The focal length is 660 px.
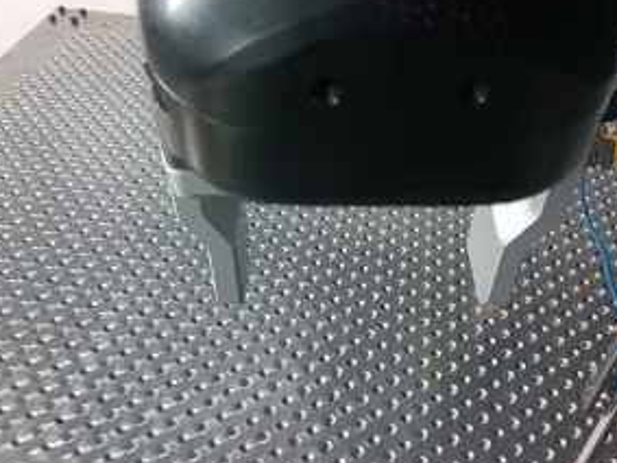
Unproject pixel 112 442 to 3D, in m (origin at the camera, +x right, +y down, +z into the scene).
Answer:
(-0.123, 0.132, 0.414)

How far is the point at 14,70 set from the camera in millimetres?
782

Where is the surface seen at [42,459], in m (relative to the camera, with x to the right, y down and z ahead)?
(-0.162, 0.139, 0.403)

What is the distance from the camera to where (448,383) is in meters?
0.46

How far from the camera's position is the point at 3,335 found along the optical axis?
47.7cm

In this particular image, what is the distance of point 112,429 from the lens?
1.382 ft

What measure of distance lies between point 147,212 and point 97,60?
0.32 m

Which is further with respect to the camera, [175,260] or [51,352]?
[175,260]

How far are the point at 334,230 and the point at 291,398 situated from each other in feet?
0.60

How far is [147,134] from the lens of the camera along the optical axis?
69.2 centimetres

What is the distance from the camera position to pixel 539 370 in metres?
0.47

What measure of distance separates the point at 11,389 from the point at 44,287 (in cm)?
9.7

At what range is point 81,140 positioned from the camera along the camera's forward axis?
2.220 feet

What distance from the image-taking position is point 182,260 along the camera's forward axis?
544 mm

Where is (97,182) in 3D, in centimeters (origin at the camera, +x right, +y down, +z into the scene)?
(-19.7, -4.6, 62.3)

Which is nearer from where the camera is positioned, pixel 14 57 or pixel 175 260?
pixel 175 260

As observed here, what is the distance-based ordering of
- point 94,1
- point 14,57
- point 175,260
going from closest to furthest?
point 175,260, point 14,57, point 94,1

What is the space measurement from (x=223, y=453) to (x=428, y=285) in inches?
8.54

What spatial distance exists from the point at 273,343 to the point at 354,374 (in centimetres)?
6.3

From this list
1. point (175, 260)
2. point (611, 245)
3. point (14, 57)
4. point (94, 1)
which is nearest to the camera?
point (175, 260)

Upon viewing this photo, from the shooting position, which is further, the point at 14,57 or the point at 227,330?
the point at 14,57

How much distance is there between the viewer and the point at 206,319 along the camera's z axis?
496mm

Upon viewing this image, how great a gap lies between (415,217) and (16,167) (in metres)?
0.38
